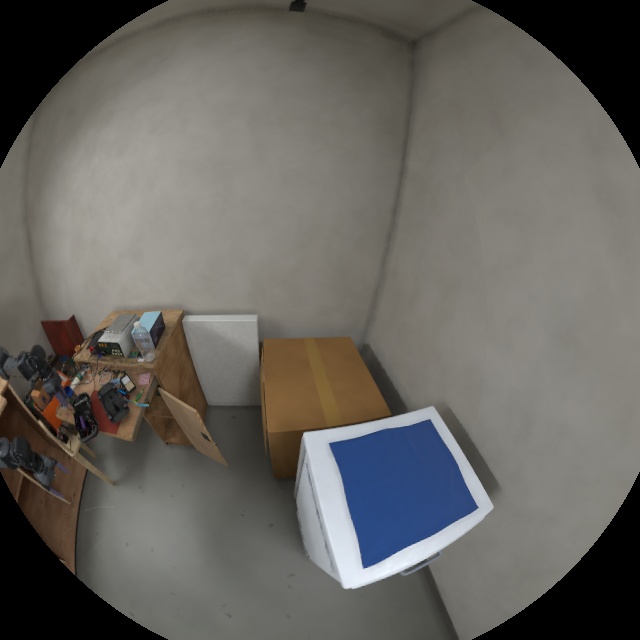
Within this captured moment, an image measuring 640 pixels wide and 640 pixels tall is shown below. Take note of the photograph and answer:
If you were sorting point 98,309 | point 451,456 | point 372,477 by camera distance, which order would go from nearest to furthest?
1. point 372,477
2. point 451,456
3. point 98,309

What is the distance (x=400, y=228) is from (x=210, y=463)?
5.643ft

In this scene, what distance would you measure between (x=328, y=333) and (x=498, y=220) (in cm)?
109.0

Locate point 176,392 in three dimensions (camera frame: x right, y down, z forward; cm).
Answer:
(-70.5, 35.6, 84.2)

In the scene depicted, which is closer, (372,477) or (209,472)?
(372,477)

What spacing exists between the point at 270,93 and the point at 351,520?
1487 millimetres

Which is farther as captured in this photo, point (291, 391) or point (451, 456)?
point (291, 391)

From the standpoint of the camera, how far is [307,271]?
108.6 centimetres

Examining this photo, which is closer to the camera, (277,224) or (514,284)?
(514,284)

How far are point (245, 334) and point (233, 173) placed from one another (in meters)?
0.812

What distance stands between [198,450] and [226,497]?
329mm

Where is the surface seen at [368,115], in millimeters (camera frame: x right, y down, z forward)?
(238, -1004, 685)

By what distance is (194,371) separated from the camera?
114.9 centimetres

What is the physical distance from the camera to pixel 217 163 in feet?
2.285

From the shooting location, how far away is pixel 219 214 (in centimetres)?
83.0

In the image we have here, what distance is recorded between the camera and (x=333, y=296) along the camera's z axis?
3.931ft

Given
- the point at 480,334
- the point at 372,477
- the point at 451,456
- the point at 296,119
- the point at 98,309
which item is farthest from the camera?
the point at 98,309

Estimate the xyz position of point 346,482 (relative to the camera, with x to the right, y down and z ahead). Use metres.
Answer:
(0.059, 0.360, 0.375)

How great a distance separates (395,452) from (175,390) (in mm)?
975

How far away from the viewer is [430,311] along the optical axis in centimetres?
81.0

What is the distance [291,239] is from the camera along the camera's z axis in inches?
38.51

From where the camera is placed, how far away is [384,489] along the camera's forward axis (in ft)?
1.181

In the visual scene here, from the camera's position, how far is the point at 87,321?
846 mm
